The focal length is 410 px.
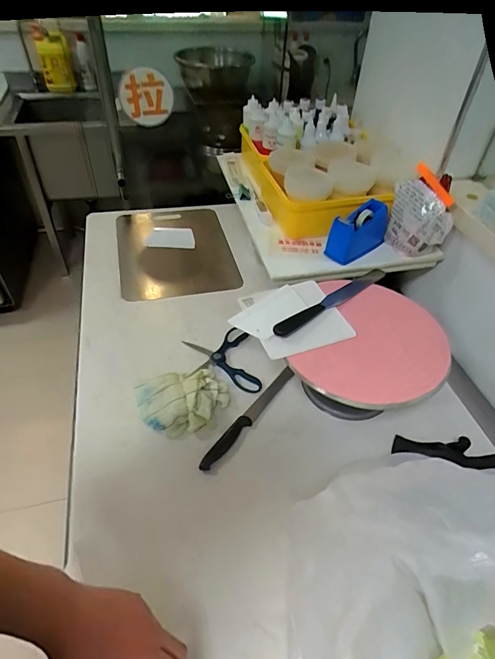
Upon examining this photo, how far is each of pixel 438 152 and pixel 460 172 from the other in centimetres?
6.5

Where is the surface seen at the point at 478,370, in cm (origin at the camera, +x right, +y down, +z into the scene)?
(47.9, 8.5, 84.8)

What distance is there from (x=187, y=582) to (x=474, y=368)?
686 mm

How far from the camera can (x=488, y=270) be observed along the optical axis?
0.79m

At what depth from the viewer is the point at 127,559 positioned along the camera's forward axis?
575 mm

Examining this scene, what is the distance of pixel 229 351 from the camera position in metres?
0.85

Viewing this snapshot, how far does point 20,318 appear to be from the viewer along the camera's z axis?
2.17 meters

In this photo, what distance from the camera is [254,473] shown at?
0.66 meters

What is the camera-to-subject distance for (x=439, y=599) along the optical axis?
1.376 feet

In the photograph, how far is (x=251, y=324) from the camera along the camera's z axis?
68.9 cm

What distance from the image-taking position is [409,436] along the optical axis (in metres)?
0.72

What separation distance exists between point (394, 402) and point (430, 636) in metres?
0.29

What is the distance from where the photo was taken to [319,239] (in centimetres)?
88.3

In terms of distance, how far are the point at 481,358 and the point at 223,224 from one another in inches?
30.81

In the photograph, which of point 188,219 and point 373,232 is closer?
point 373,232

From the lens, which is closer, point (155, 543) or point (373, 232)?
point (155, 543)

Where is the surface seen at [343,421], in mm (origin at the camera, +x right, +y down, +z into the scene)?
(175, 169, 745)

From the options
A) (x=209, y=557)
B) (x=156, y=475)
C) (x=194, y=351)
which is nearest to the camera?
(x=209, y=557)

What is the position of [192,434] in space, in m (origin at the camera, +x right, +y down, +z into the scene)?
(-0.095, 0.180, 0.697)

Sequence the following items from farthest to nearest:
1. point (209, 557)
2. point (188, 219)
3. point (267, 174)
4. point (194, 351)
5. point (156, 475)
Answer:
point (188, 219) > point (267, 174) > point (194, 351) > point (156, 475) > point (209, 557)

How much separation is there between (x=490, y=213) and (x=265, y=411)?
1.751 feet

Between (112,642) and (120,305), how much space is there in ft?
2.23
